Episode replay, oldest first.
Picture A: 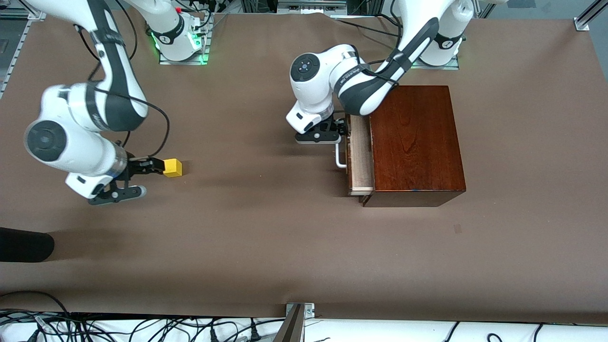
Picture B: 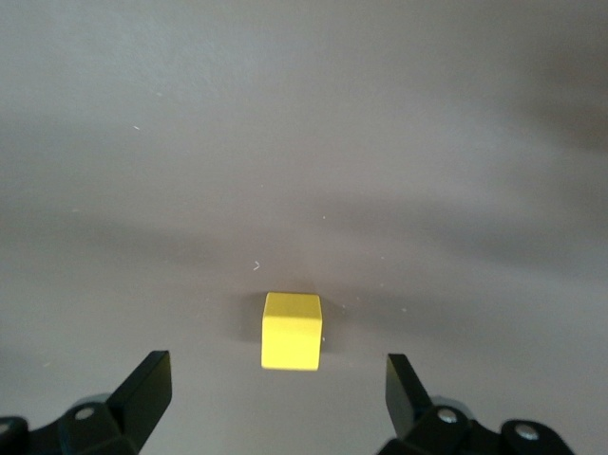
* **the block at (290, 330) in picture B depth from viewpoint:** 30.9cm
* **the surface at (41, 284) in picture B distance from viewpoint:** 35.0cm
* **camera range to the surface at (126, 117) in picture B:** 30.9cm
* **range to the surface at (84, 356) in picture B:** 37.1cm
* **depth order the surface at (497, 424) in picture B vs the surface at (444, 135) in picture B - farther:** The surface at (497, 424) in picture B
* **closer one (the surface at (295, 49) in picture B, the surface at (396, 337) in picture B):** The surface at (295, 49) in picture B
